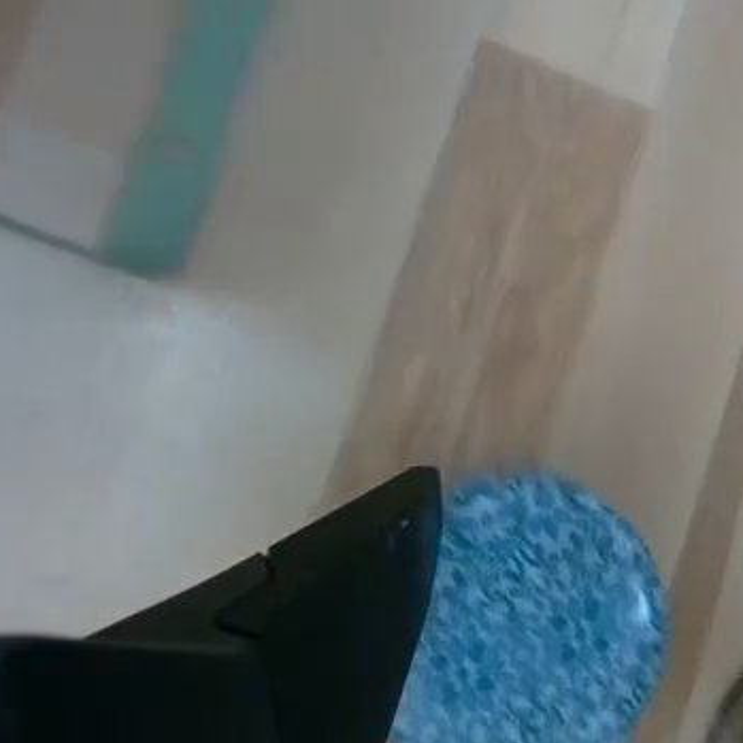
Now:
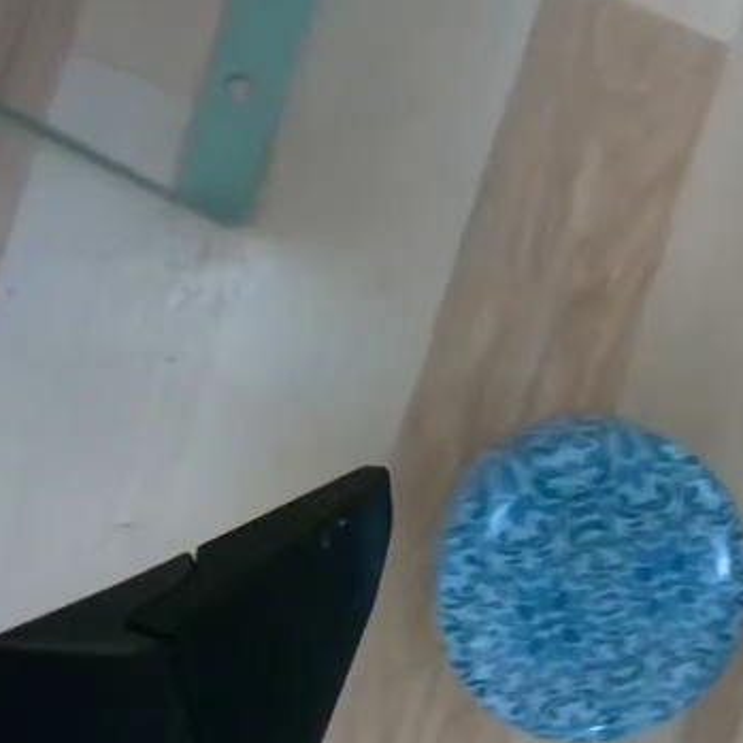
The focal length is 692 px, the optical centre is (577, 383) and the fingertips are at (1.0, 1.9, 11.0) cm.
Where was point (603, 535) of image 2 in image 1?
[517, 585]
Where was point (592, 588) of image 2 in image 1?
[507, 638]
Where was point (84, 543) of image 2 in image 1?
[2, 600]
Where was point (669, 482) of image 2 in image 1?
[584, 531]
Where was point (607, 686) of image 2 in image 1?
[523, 735]
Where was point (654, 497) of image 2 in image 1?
[569, 546]
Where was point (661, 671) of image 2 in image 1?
[576, 720]
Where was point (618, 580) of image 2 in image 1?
[532, 629]
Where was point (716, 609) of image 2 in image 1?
[632, 657]
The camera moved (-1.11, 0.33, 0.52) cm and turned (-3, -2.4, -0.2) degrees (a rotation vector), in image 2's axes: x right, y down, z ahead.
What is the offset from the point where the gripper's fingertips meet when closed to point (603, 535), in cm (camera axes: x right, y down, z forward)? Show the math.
Same point in image 1: (517, 585)
Lens distortion: small
Without the rotation = (517, 585) rotated by (3, 2.4, 0.2) degrees = (546, 546)
Disparity in x = 546 − 603 = -57 px
Pixels from centre = 546 − 577 = -31 px
Depth = (focal length × move right − pixels from centre × move ahead) ÷ disparity = (692 × (-1.11) − (-31) × 0.52) ÷ (-57) = (-768.12 − (-16.12)) ÷ (-57) = -752 ÷ (-57) = 13.2 cm
Right of the camera = (x − centre x) × depth ÷ focal length = (603 − 577) × 13.2 ÷ 692 = 0.5 cm
Down from the camera = (y − centre y) × depth ÷ focal length = (535 − 383) × 13.2 ÷ 692 = 2.9 cm
From the fingertips = (right, down, depth) − fingertips = (0.5, 2.9, 13.2) − (1.0, 1.9, 11.0) = (-0.5, 1.0, 2.2) cm
Between the fingers? no
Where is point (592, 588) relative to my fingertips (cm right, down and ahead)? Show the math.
Same point in image 1: (507, 638)
Lens distortion: small
Without the rotation = (507, 638) rotated by (3, 2.4, 0.2) degrees = (536, 597)
Disparity in x = 536 − 592 = -56 px
Pixels from centre = 536 − 577 = -41 px
Depth = (focal length × move right − pixels from centre × move ahead) ÷ disparity = (692 × (-1.11) − (-41) × 0.52) ÷ (-56) = (-768.12 − (-21.32)) ÷ (-56) = -746.8 ÷ (-56) = 13.3 cm
Right of the camera = (x − centre x) × depth ÷ focal length = (592 − 577) × 13.3 ÷ 692 = 0.3 cm
Down from the camera = (y − centre y) × depth ÷ focal length = (588 − 383) × 13.3 ÷ 692 = 3.9 cm
From the fingertips = (right, down, depth) − fingertips = (0.3, 3.9, 13.3) − (1.0, 1.9, 11.0) = (-0.7, 2.0, 2.3) cm
Between the fingers? no
